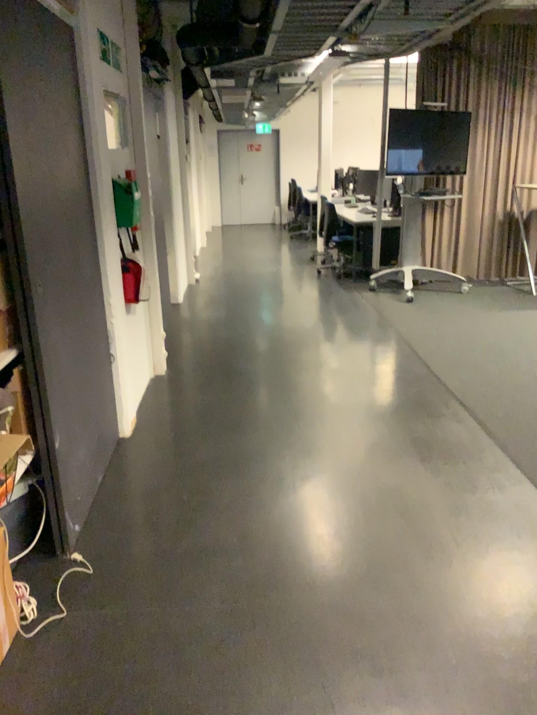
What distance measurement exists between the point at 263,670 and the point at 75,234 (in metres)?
1.78

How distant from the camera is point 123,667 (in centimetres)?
183

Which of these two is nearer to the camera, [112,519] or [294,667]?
[294,667]

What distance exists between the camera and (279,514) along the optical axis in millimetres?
2607

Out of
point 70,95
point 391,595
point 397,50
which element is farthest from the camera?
point 397,50

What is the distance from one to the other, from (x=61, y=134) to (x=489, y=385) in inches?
119

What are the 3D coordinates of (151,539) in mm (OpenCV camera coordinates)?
(-477, 777, 2451)

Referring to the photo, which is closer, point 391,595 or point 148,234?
point 391,595

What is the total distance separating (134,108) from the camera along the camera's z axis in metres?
3.52

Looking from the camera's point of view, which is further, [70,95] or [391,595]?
[70,95]

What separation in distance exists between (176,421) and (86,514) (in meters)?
1.03

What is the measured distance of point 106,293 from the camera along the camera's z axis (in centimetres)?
296

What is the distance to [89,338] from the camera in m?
2.65

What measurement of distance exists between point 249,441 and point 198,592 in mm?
1206

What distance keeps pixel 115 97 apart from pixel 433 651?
2.91 metres

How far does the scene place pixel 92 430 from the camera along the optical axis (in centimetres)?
264

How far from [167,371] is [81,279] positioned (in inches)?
76.1

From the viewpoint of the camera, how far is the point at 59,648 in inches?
74.8

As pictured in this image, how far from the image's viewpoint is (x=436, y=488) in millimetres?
2781

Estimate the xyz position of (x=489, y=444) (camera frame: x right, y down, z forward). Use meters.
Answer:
(1.19, 0.51, 3.20)

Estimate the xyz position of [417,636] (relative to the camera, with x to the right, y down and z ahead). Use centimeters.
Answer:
(48, 93, 193)

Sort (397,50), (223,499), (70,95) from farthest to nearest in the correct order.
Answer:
(397,50) → (223,499) → (70,95)

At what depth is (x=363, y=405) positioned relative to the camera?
148 inches
